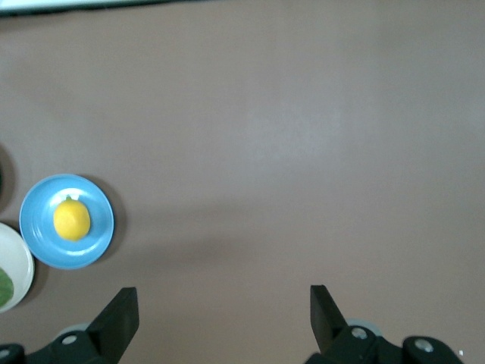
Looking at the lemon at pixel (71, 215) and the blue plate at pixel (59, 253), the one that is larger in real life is the blue plate.
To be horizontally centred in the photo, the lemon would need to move right.
